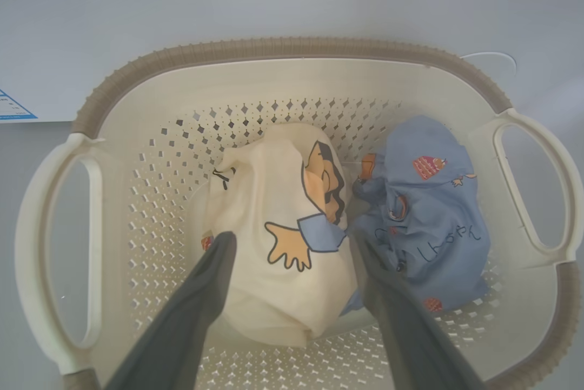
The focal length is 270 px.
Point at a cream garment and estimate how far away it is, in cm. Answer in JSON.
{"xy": [277, 184], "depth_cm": 18.5}
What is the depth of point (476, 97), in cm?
21.0
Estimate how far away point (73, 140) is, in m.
0.126
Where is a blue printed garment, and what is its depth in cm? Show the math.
Pixel: (424, 223)
Edges: (375, 153), (483, 268)
Size in pixels = √((483 − 375)² + (268 − 153)²) = 158 px
Physical size ≈ 12.7 cm
Distance = focal length × physical size / size in pixels = 270 × 12.7 / 158 = 21.7 cm
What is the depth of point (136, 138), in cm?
17.6
